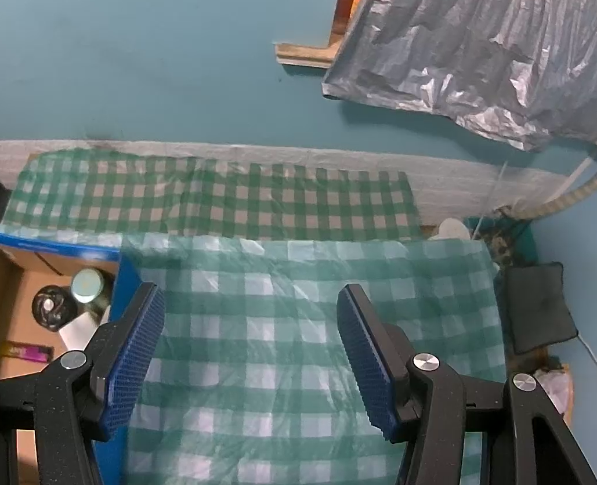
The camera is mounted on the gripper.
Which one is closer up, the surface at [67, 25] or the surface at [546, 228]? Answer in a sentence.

Depth-wise, of the surface at [67, 25] and the surface at [546, 228], the nearer is the surface at [67, 25].

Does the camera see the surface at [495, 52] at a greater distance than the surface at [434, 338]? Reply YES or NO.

YES

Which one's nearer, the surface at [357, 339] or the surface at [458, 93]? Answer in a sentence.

The surface at [357, 339] and the surface at [458, 93] differ in depth, and the closer of them is the surface at [357, 339].

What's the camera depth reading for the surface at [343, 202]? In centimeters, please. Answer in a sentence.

The range from the camera to the surface at [343, 202] is 93.4 cm.

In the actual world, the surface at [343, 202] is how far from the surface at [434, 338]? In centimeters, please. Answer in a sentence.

Going straight from the surface at [343, 202] to the surface at [434, 338] covers 54.3 cm.

